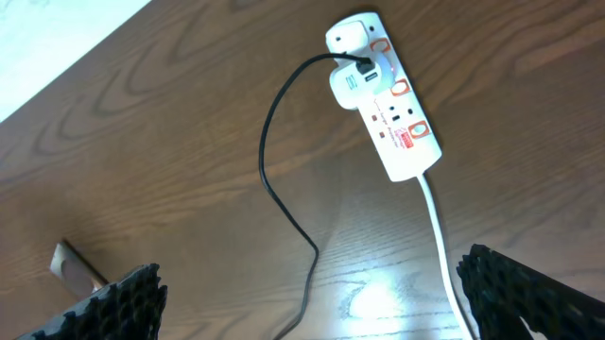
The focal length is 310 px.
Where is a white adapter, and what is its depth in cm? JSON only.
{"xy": [374, 91], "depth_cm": 33.9}
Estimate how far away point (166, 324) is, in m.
0.545
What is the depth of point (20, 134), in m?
0.640
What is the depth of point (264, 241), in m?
0.463
